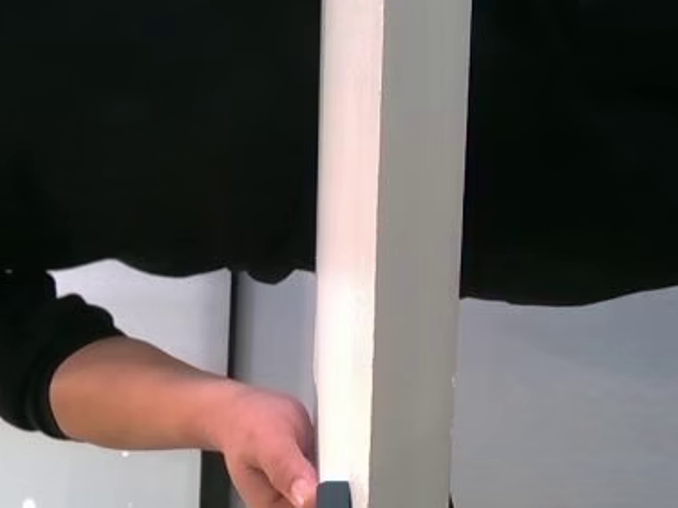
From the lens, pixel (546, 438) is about 51.4 inches away.
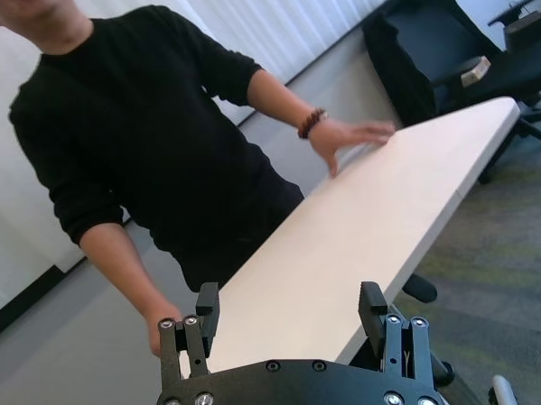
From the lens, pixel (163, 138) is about 30.5 inches away.
